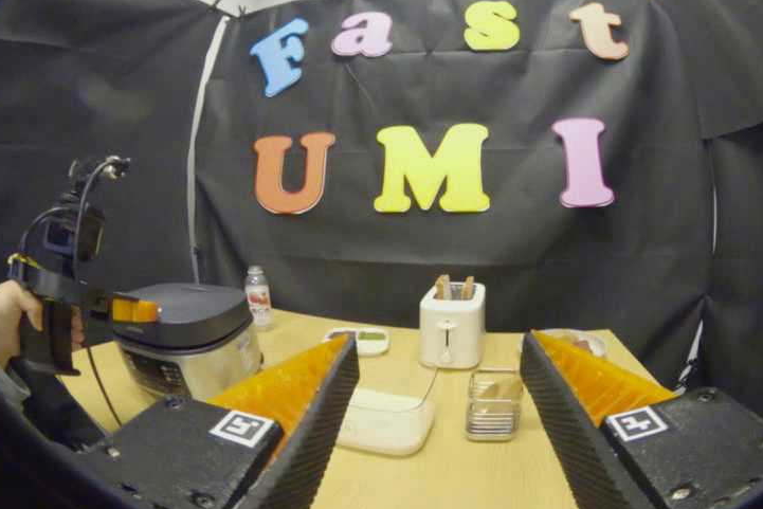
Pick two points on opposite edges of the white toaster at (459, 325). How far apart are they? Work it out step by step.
Actual span ≈ 13.0 cm
Opposite edges: (419, 325), (484, 325)
Span in the image = 484 − 419 = 65 px
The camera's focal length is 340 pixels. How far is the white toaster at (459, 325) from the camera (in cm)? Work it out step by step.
Depth = focal length × actual span / span in the image = 340 × 13.0 / 65 = 68.0 cm
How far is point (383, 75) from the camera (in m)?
1.11
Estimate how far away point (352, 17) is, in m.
1.14
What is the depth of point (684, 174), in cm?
87.8
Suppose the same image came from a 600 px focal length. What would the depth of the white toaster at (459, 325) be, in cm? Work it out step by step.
Depth = focal length × actual span / span in the image = 600 × 13.0 / 65 = 120.0 cm
